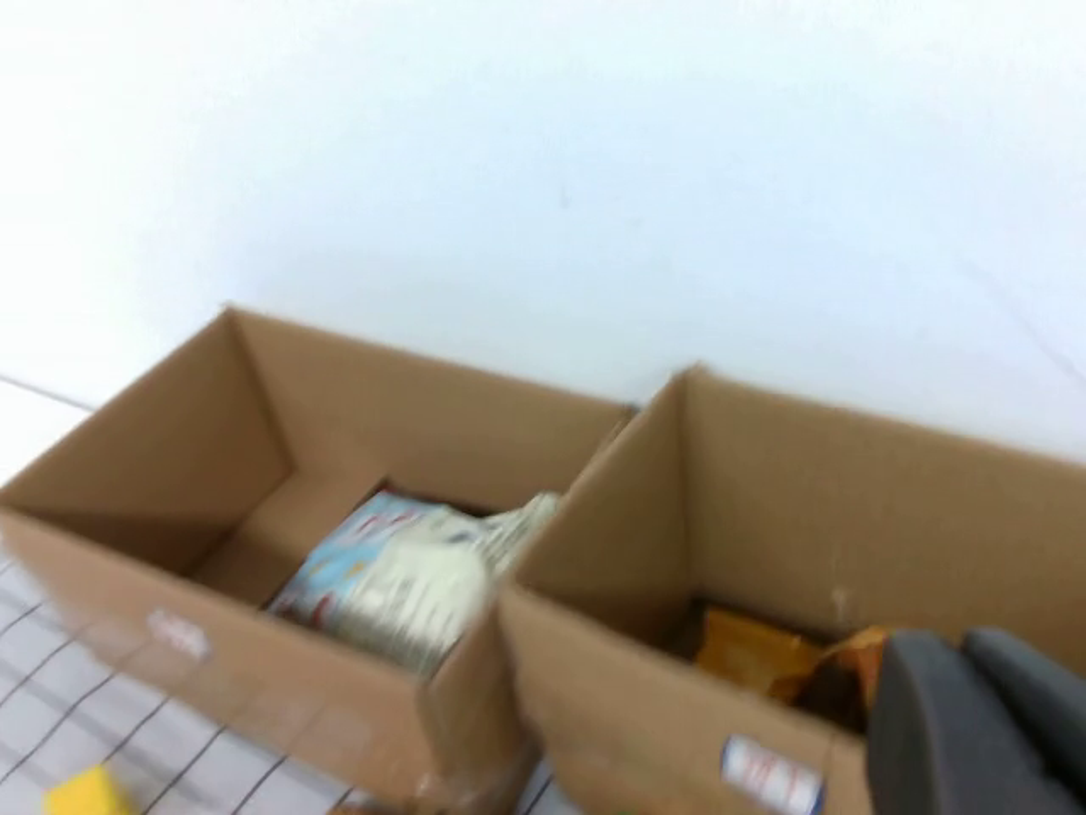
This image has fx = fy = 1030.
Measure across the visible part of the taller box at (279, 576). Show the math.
Actual span ≈ 23.5 cm
Edges: (237, 729), (346, 338)
Apparent span = √((346 − 237)² + (729 − 338)²) = 406 px
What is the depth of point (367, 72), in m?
0.50
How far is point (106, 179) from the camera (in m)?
0.67
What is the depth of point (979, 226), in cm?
39.5
